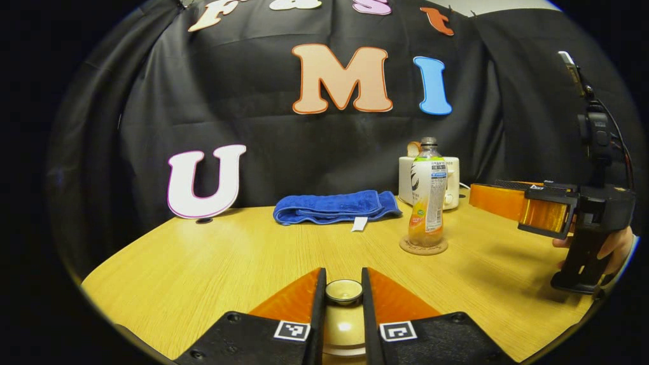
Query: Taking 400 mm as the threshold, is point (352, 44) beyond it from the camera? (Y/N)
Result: Y.
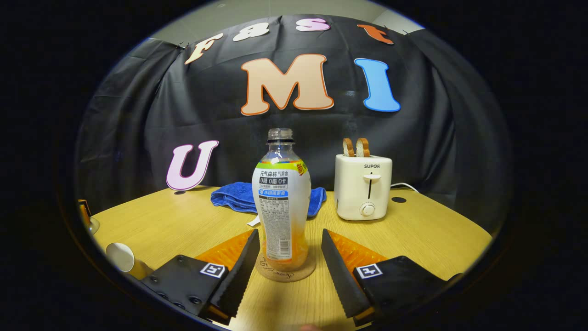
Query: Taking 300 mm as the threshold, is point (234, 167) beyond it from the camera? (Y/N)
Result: Y.
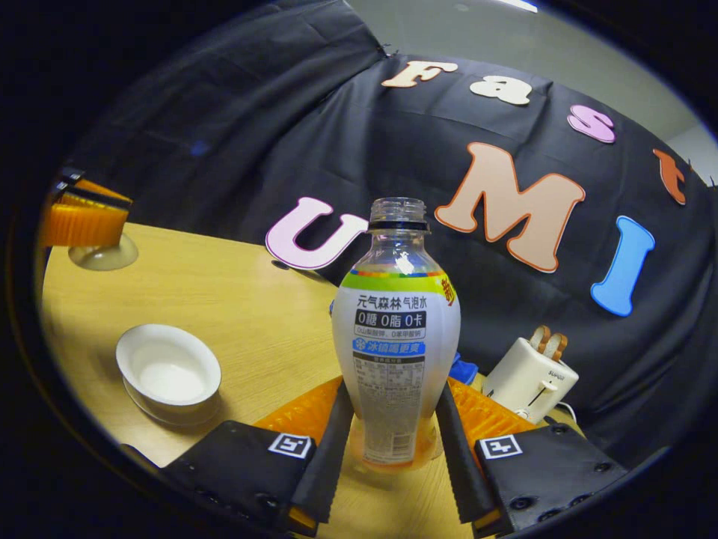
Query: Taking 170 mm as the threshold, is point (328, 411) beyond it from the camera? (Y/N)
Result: N.
